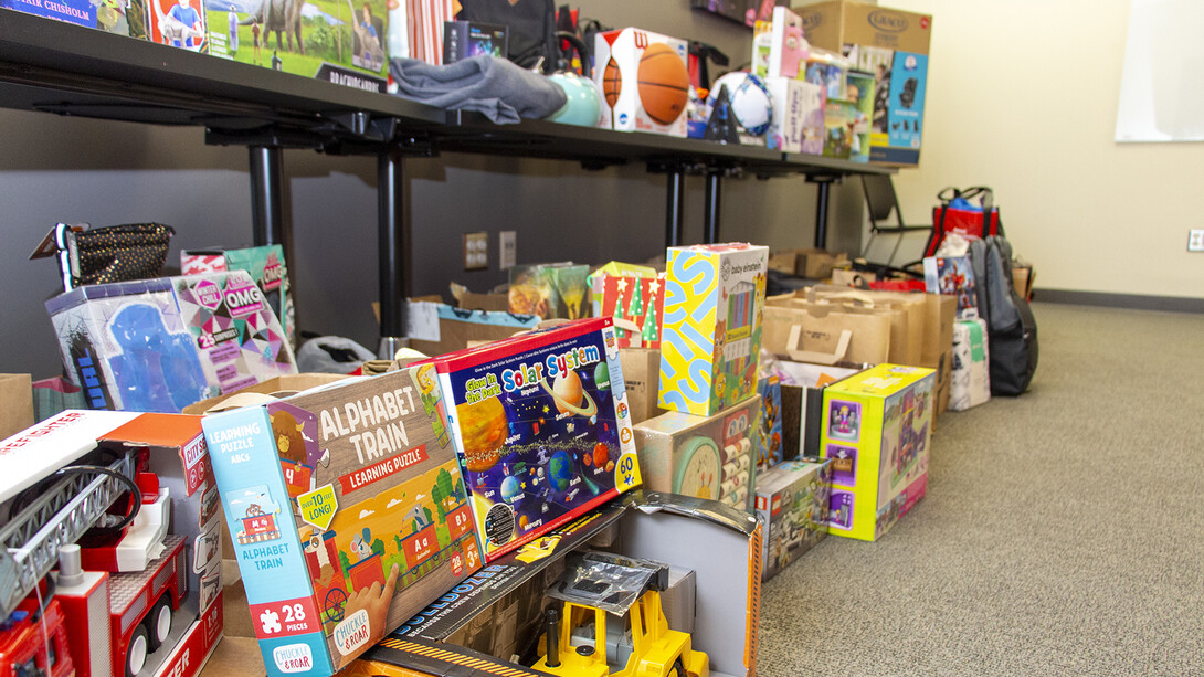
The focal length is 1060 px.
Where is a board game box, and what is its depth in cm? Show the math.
Location: (538, 429)
Endpoints: (509, 549), (567, 323)
Span in the image = √((567 − 509)² + (549 − 323)²) = 233 px
Real span ≈ 27.9 cm
Depth = focal length × real span / span in the image = 1060 × 27.9 / 233 = 126.9 cm
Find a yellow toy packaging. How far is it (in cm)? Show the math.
Location: (711, 326)
Endpoints: (698, 414), (724, 244)
Span in the image = √((724 − 698)² + (414 − 244)²) = 172 px
Real span ≈ 24.5 cm
Depth = focal length × real span / span in the image = 1060 × 24.5 / 172 = 151.0 cm
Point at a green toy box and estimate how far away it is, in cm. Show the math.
Location: (877, 447)
Endpoints: (859, 539), (893, 363)
Span in the image = √((893 − 859)² + (539 − 363)²) = 179 px
Real span ≈ 32.9 cm
Depth = focal length × real span / span in the image = 1060 × 32.9 / 179 = 194.8 cm
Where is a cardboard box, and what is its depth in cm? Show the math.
Location: (342, 514)
Endpoints: (306, 673), (371, 379)
Span in the image = √((371 − 306)² + (673 − 379)²) = 301 px
Real span ≈ 29.1 cm
Depth = focal length × real span / span in the image = 1060 × 29.1 / 301 = 102.5 cm
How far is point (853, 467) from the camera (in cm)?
194.2
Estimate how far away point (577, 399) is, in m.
1.318
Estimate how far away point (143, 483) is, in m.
0.983
